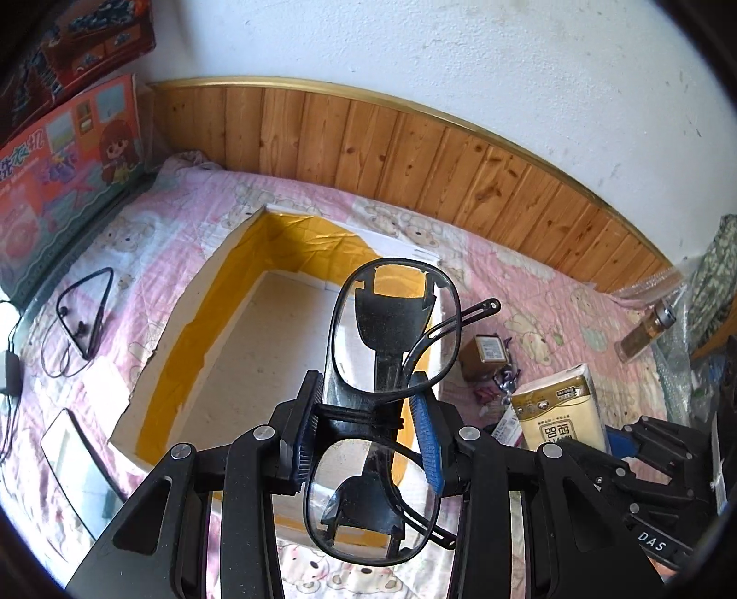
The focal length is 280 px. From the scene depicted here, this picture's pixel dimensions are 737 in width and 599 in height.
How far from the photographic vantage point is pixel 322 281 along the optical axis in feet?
1.289

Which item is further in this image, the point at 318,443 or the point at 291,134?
the point at 291,134

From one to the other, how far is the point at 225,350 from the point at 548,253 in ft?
2.326

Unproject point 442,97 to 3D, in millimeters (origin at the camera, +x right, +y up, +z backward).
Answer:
(140, 373, -399)

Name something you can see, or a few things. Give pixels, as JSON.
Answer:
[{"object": "phone", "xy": [73, 460]}]

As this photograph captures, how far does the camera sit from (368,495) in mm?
85

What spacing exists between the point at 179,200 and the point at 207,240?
16.3 cm

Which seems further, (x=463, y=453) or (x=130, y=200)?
(x=130, y=200)

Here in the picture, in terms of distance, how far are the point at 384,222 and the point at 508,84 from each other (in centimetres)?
37.4

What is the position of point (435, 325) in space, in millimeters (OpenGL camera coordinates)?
(28, -8, -109)

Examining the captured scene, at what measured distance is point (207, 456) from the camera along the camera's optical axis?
6.8 cm

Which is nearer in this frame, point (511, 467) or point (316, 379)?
point (511, 467)

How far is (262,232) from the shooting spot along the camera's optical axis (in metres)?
0.330

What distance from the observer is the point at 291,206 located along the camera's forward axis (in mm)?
508

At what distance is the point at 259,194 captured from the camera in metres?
0.505

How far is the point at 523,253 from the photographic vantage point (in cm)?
61.0

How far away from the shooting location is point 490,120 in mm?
409

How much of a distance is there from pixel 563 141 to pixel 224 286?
2.094ft
